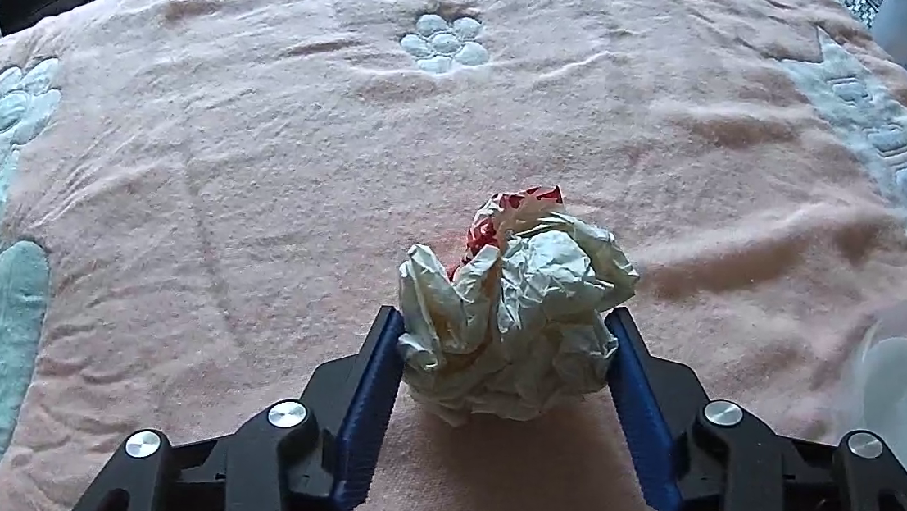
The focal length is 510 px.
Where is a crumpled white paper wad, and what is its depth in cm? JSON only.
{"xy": [519, 316], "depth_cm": 10.4}
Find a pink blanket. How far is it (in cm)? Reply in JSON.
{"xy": [338, 143], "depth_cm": 18.1}
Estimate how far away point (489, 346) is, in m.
0.108
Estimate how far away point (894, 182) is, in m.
0.206
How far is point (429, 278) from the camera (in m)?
0.111
